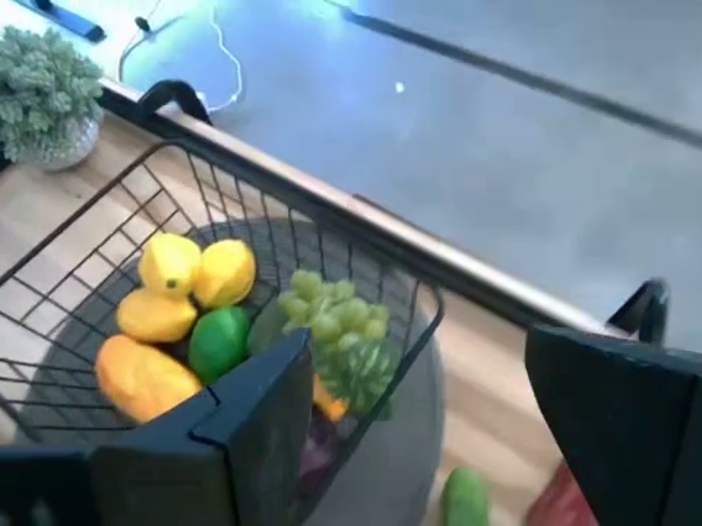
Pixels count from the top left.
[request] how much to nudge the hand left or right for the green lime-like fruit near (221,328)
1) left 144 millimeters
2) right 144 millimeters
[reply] 1)
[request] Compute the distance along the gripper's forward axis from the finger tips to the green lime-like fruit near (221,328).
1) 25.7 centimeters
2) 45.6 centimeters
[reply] 1)
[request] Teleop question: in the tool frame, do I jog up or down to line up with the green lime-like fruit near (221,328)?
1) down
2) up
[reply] 1)
